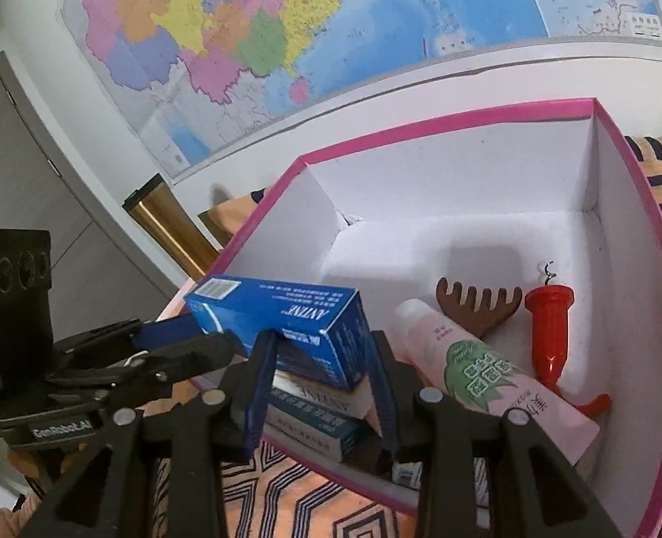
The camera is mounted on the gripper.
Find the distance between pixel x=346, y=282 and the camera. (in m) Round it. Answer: 0.30 meters
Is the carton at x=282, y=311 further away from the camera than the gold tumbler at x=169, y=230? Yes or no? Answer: No
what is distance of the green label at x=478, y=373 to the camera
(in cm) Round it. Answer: 14 centimeters
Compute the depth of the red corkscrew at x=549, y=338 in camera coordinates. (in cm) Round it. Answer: 14 centimeters
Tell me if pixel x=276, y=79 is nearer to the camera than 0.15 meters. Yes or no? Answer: No
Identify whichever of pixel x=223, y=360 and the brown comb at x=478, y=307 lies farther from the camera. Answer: The brown comb at x=478, y=307
